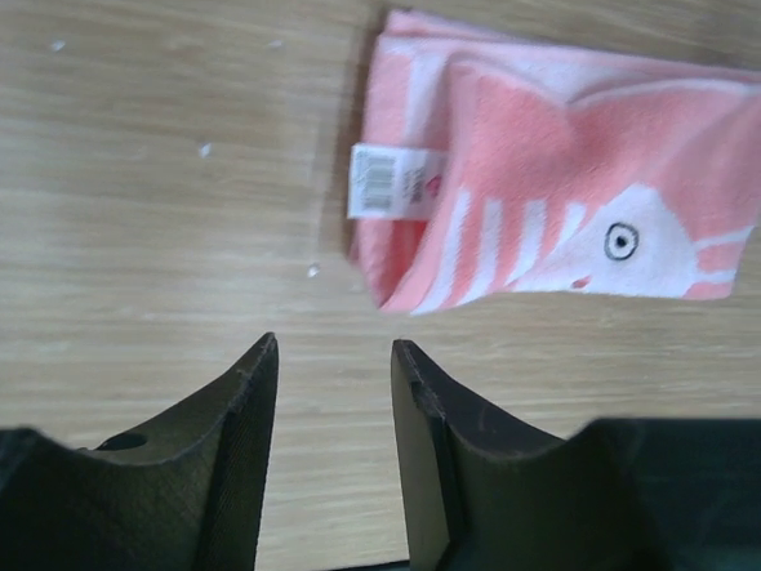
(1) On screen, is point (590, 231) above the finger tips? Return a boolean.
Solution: True
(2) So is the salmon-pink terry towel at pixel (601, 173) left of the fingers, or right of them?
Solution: right
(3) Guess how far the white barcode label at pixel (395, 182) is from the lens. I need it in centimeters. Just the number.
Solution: 22
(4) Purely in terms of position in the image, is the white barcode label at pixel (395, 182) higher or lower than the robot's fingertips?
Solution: Higher
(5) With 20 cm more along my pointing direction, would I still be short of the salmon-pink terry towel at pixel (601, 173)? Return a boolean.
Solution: False
